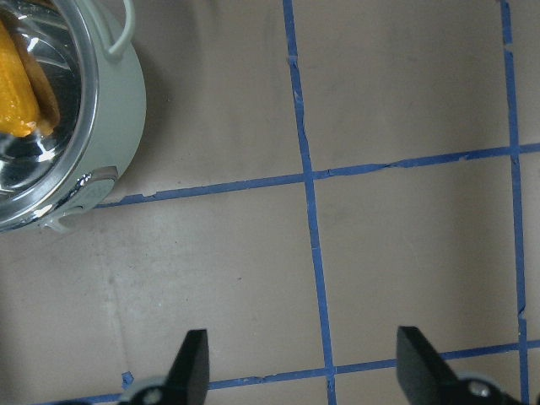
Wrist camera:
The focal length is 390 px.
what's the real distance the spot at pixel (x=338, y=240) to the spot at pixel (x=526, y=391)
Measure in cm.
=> 30.6
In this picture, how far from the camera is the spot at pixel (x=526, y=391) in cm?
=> 47.8
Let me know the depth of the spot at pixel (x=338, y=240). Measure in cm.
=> 45.2
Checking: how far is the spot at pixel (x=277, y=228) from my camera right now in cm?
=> 44.9
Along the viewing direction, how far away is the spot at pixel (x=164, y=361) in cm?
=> 46.8
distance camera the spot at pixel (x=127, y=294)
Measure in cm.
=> 45.7
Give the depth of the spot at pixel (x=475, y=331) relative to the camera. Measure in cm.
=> 46.6
